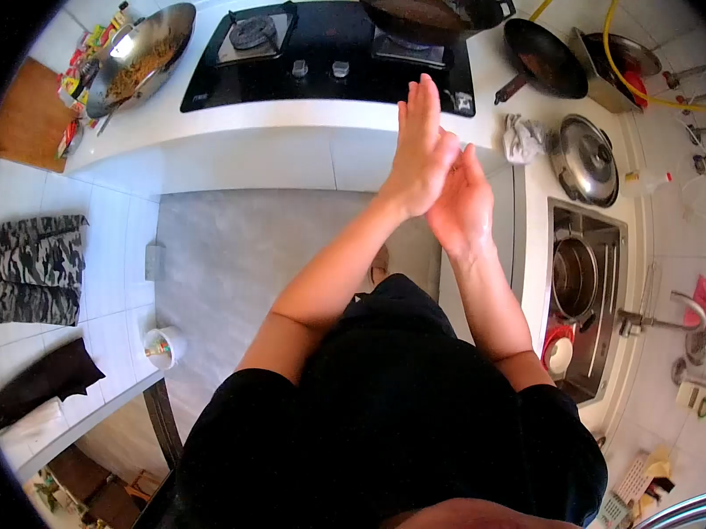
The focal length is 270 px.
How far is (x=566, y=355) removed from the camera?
698 mm

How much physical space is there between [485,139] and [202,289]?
56.85 inches

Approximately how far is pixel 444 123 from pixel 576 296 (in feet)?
2.309

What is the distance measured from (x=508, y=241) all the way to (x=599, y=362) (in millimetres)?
591

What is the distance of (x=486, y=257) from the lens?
26.9cm

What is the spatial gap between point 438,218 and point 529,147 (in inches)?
17.63

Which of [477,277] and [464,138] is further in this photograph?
[464,138]

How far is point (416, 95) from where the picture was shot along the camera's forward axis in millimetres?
249

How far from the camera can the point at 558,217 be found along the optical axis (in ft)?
2.107

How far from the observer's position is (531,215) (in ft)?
1.788

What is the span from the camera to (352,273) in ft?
1.060

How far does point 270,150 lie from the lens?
1.127 m

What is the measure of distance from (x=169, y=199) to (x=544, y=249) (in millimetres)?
1810

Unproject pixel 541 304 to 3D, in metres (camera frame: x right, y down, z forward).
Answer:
(0.462, 0.097, 0.543)

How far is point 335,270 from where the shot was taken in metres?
0.316

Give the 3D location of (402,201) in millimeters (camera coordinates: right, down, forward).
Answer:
(48, -62, 257)

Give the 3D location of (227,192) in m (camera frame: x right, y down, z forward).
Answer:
(-0.673, -0.383, 1.301)

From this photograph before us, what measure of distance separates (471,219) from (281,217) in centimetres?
115.2

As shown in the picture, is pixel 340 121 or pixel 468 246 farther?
pixel 340 121

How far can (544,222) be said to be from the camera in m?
0.545
